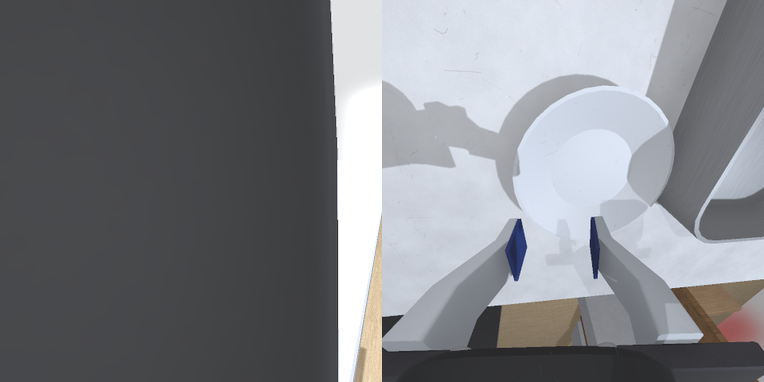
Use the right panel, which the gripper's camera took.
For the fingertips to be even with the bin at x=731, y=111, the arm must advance 6.4 centimetres.
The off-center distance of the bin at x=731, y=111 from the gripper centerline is 12.9 centimetres right.
